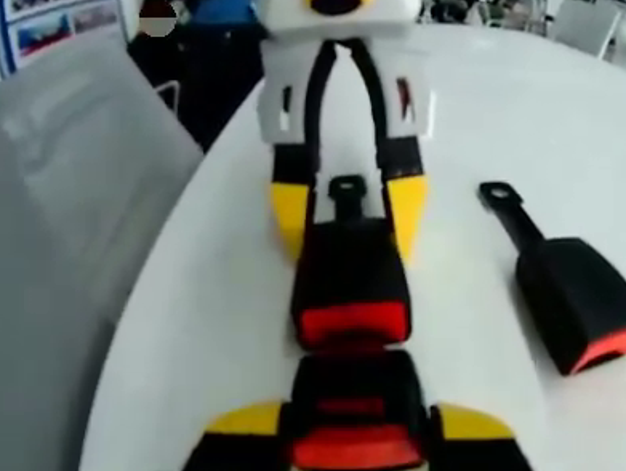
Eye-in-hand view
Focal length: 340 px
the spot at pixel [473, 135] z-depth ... 30.3cm
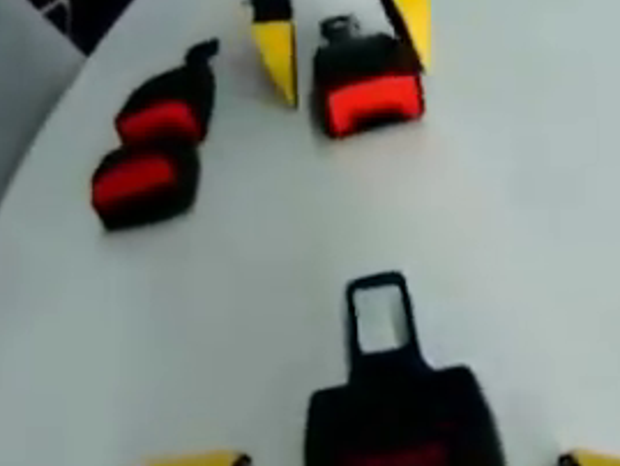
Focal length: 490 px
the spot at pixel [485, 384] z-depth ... 13.8cm
